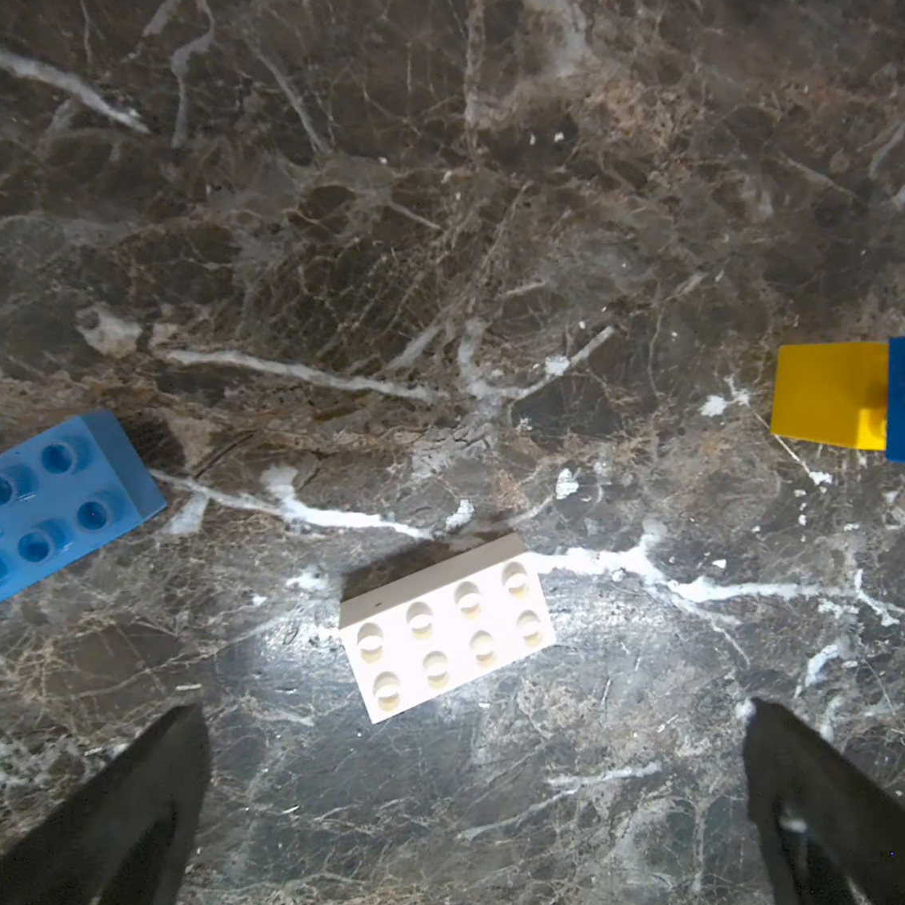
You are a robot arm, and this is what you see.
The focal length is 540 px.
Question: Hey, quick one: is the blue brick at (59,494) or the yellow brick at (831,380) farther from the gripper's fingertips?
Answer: The yellow brick.

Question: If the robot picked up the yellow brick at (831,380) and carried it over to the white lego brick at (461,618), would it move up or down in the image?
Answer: Down.

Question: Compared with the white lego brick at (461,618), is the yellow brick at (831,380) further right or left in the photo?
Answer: Right.

